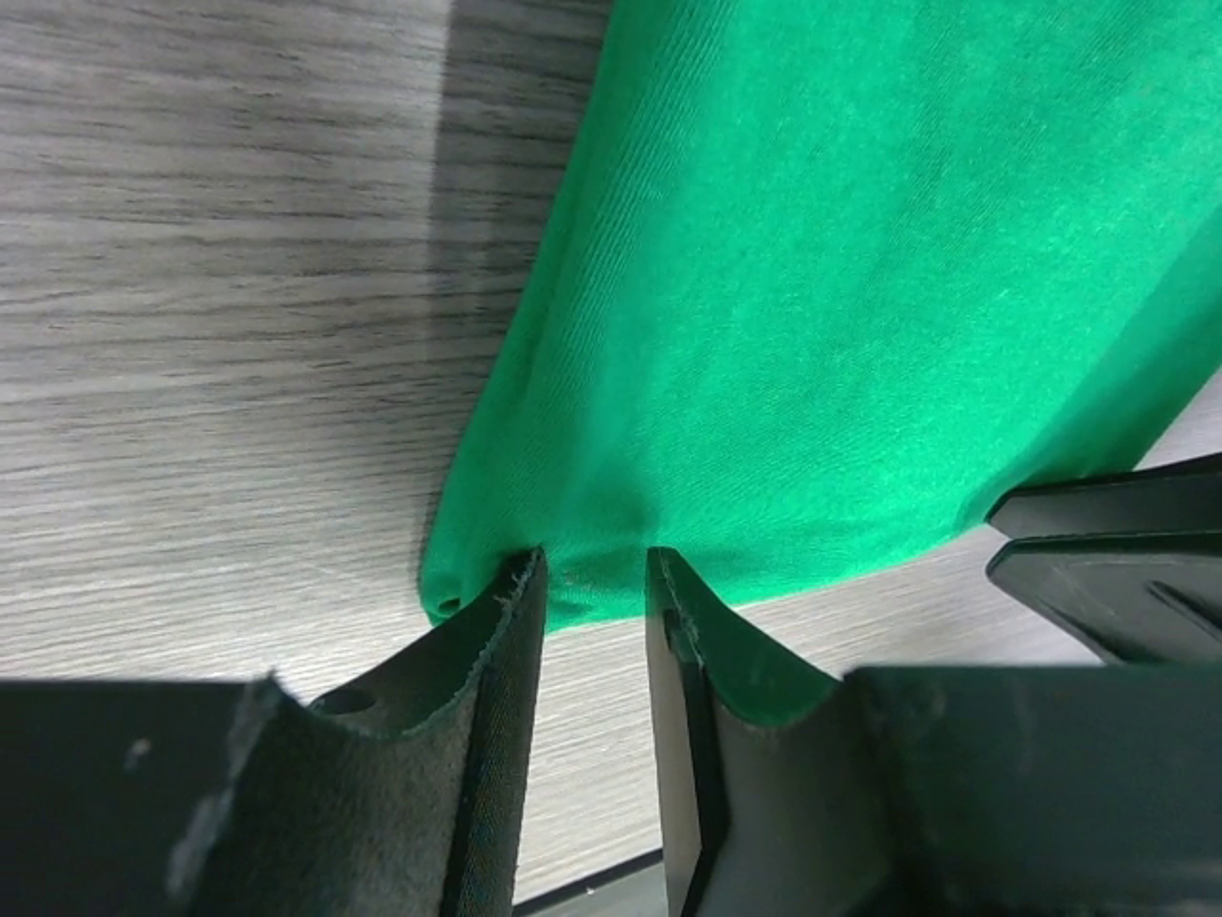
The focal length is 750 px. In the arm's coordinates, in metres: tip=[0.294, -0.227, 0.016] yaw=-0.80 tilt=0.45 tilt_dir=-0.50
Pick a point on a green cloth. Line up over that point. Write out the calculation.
Green cloth: pixel (881, 262)
Going straight down, the gripper lands at: (593, 550)
Error right in the image ≈ 0.055 m
Error up in the image ≈ 0.051 m
Image right, in the arm's axes = (cos(yaw), sin(yaw)) = (cos(-0.80), sin(-0.80)) = (0.697, -0.717)
Image up, in the arm's axes = (-sin(yaw), cos(yaw)) = (0.717, 0.697)
Move = error right × image right + error up × image up = 0.055 × (0.697, -0.717) + 0.051 × (0.717, 0.697) = (0.075, -0.004) m
Target = tip + move = (0.294, -0.227) + (0.075, -0.004) = (0.369, -0.231) m
Length of the move = √(0.075² + (-0.004)²) = 0.075 m
Lined up to begin with (within 0.02 m)? 0.075 ≥ 0.02, so no
